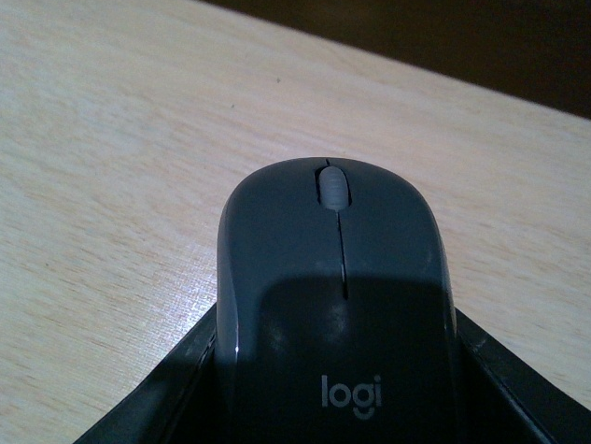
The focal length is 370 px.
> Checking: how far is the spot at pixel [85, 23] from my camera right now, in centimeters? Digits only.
15.3
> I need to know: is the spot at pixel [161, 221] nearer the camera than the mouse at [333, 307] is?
no
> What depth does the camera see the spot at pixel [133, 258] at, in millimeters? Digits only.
114
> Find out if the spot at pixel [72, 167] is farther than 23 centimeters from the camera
no
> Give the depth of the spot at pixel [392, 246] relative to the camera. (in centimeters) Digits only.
8.5
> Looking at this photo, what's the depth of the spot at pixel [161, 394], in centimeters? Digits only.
6.4
